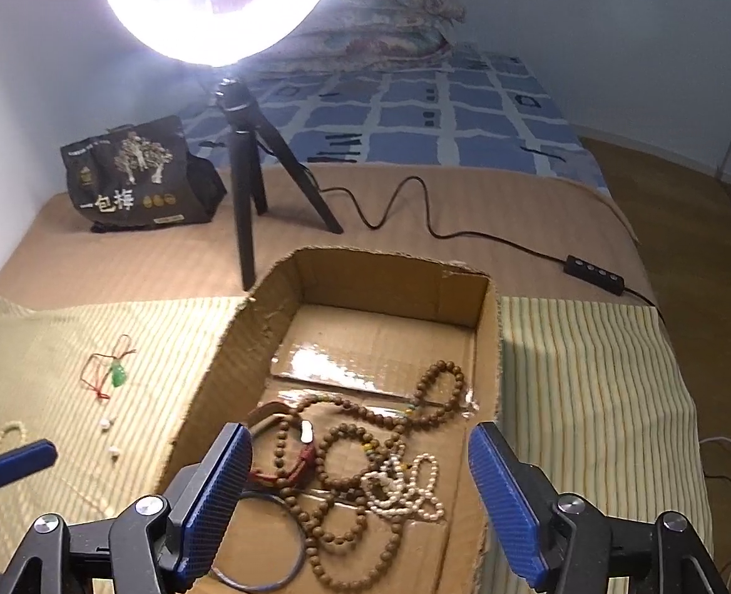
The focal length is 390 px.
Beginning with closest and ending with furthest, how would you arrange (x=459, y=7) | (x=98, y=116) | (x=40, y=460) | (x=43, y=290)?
(x=40, y=460)
(x=43, y=290)
(x=98, y=116)
(x=459, y=7)

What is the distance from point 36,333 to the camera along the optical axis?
34.9 cm

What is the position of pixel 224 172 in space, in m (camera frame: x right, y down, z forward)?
(-0.217, -0.197, 0.550)

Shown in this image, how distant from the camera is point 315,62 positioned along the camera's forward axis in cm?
93.6

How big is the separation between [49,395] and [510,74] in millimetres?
1264

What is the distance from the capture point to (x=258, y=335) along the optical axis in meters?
0.28

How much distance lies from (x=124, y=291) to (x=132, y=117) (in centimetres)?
65.7

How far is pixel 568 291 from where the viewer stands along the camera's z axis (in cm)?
34.2

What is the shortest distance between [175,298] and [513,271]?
0.35 meters

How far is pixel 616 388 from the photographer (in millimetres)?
259

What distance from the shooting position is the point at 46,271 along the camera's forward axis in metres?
0.43

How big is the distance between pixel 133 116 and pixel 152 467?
2.917ft

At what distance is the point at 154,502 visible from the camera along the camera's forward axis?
69 millimetres

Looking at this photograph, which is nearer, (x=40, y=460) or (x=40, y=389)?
(x=40, y=460)

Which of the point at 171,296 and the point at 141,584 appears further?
the point at 171,296

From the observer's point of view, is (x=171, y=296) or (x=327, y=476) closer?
(x=327, y=476)

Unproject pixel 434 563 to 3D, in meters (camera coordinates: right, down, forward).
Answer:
(0.042, 0.159, 0.188)

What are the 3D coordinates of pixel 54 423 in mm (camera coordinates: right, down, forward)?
(-305, 116, 269)

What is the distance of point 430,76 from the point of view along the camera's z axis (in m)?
0.90

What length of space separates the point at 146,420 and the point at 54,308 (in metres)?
0.26

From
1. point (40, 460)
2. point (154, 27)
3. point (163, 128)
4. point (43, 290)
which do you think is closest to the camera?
point (40, 460)

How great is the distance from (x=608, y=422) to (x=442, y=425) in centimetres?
13.3

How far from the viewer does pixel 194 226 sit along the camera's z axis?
461 mm
